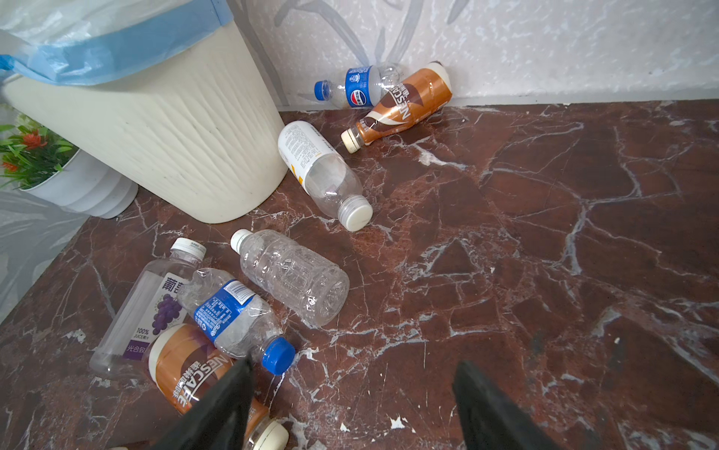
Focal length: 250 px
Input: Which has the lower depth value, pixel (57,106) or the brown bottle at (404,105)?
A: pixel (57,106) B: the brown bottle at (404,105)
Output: A
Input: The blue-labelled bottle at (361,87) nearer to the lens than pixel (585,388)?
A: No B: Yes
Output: A
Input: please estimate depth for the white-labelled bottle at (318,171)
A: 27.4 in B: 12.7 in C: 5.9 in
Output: B
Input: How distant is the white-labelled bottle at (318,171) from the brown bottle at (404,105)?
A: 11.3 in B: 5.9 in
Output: B
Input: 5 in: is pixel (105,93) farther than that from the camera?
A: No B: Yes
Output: B
